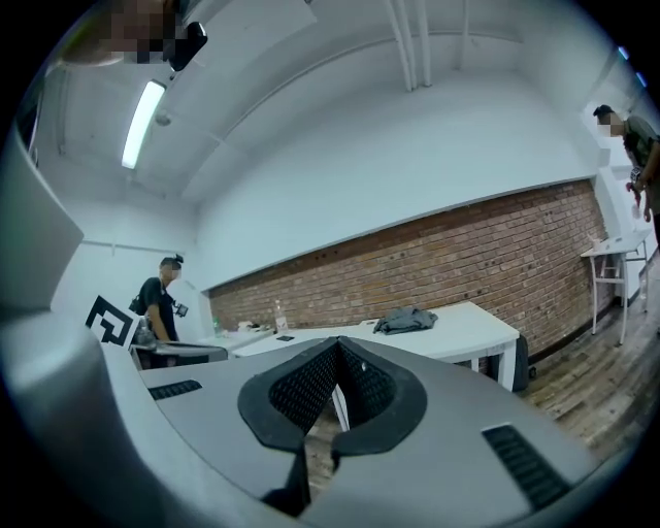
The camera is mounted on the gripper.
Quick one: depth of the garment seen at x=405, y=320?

approximately 2.4 feet

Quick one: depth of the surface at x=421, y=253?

approximately 3.6 feet

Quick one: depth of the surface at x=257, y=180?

approximately 5.5 feet

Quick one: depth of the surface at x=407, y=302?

approximately 3.6 feet

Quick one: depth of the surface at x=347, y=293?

approximately 4.2 feet

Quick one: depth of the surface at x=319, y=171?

approximately 4.3 feet

